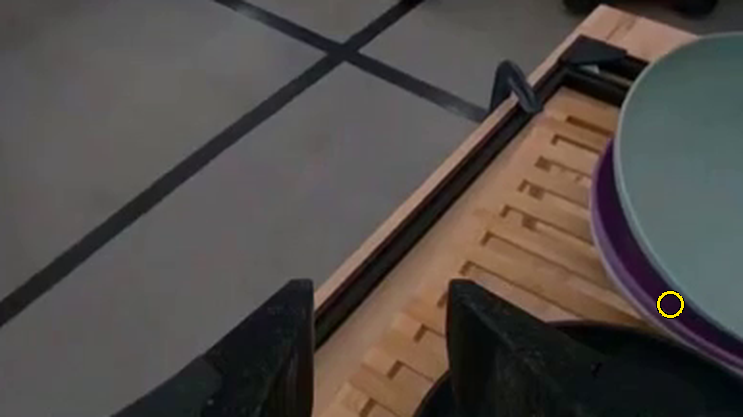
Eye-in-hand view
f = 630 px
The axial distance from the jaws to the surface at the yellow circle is 18.7 centimetres.
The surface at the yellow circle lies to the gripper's right.
